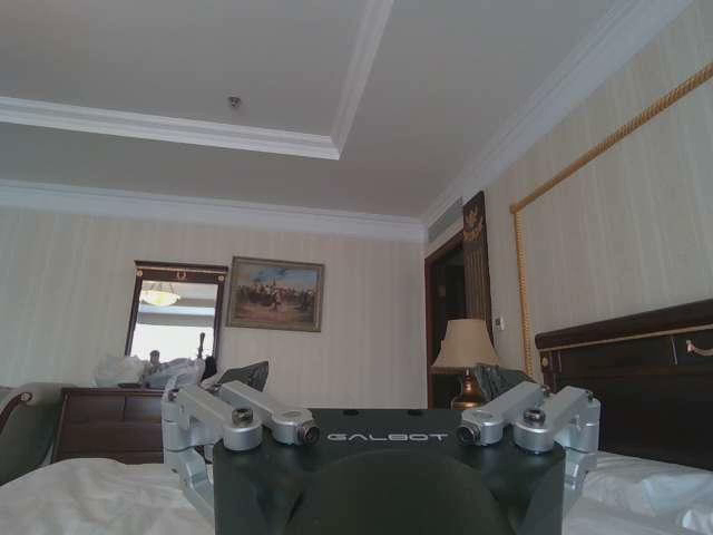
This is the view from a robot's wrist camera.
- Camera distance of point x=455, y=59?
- In camera coordinates, point x=455, y=59 has a depth of 2.22 metres.
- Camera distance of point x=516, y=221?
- In camera coordinates, point x=516, y=221 has a depth of 2.64 metres.
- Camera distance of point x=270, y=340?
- In camera coordinates, point x=270, y=340 has a depth of 3.74 metres.
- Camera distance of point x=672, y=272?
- In camera coordinates, point x=672, y=272 has a depth of 1.58 metres.
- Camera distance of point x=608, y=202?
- In camera coordinates, point x=608, y=202 has a depth of 1.92 metres.
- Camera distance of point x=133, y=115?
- In camera coordinates, point x=133, y=115 has a depth of 2.89 metres.
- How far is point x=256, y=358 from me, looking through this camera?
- The camera is separated from point x=256, y=358 by 3.65 metres.
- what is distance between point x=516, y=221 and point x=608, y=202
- From point x=516, y=221 to point x=608, y=202 it is 0.73 metres.
